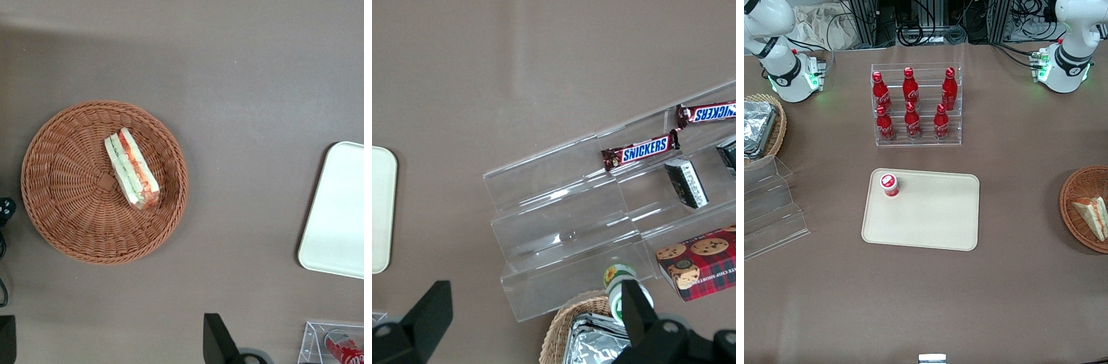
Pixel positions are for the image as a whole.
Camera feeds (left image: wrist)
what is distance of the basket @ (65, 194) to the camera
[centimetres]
Around 59.3 cm.
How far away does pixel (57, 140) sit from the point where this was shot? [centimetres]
Around 56.6 cm.
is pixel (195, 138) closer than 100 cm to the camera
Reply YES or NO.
YES.
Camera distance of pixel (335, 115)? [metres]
Around 0.642 m.
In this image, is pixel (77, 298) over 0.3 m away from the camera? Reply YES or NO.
YES.
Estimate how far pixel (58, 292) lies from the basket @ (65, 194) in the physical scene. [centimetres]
Around 20.7 cm.
